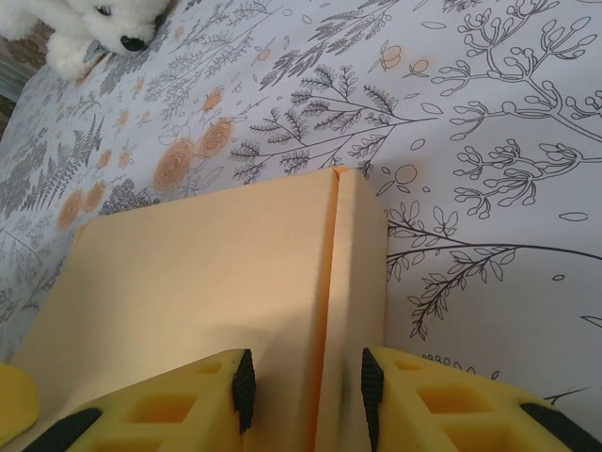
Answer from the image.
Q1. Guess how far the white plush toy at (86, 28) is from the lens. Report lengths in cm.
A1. 38.8 cm or so.

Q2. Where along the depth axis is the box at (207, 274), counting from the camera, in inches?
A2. About 4.8 in from the camera.

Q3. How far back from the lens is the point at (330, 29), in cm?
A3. It's about 21.3 cm away.

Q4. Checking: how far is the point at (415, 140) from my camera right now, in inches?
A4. Somewhere near 6.0 in.

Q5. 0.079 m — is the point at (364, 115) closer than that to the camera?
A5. No

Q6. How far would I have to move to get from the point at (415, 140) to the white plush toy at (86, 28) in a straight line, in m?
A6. Around 0.404 m.

